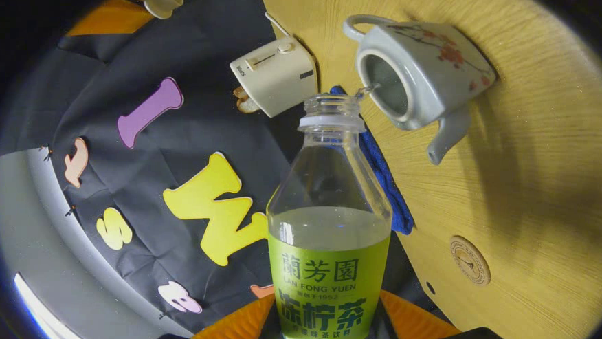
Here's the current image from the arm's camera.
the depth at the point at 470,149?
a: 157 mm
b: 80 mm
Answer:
a: 157 mm
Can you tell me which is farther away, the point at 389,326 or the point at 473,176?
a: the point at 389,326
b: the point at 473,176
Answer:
b: the point at 473,176
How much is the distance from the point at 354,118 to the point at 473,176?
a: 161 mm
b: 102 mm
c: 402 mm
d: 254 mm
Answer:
a: 161 mm
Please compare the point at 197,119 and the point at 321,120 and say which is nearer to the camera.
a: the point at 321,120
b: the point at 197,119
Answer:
a: the point at 321,120
